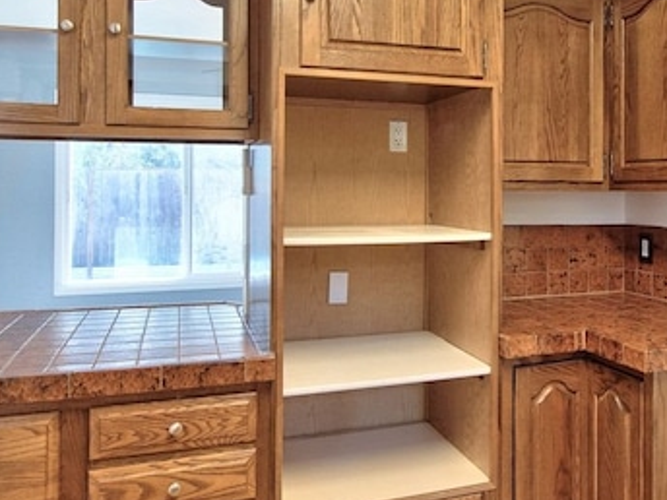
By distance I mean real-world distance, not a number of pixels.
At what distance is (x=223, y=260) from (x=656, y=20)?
3.36 meters

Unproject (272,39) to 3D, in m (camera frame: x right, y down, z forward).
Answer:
(-0.16, -0.58, 1.64)

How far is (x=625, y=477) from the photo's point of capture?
5.97 feet

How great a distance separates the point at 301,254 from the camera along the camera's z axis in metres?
2.18

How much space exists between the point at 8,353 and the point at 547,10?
207 cm

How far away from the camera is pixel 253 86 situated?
6.34ft

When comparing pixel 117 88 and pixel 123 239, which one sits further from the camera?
pixel 123 239

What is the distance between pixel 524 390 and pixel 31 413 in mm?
1355

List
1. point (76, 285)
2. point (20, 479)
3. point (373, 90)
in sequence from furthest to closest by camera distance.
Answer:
point (76, 285) → point (373, 90) → point (20, 479)

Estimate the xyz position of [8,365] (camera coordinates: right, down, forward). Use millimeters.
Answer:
(-801, 278, 1679)

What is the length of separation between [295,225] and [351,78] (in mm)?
620

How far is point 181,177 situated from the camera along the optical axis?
4.44 metres

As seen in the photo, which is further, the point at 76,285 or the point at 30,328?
the point at 76,285

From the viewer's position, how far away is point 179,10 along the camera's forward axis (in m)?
1.91

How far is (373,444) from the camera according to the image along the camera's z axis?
216 cm

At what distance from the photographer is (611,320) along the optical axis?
2051 mm

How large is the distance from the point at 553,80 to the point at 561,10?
0.91 ft

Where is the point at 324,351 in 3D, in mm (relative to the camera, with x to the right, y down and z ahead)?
(-17, 329, 2091)

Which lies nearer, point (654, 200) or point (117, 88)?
point (117, 88)

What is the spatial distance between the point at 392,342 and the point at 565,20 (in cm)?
137

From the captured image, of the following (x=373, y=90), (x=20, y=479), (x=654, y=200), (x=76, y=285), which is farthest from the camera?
(x=76, y=285)

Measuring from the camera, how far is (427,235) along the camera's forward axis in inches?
72.8

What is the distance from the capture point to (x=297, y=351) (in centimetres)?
209
